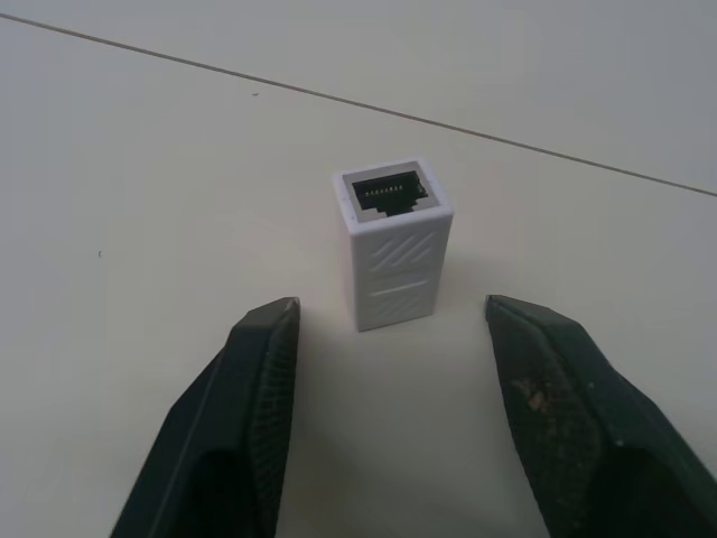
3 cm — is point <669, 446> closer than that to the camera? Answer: no
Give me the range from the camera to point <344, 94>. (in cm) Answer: 15.3 cm
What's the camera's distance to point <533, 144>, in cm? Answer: 13.8 cm
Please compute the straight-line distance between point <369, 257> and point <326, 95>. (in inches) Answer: 3.6 in
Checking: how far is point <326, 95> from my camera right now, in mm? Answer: 153 mm
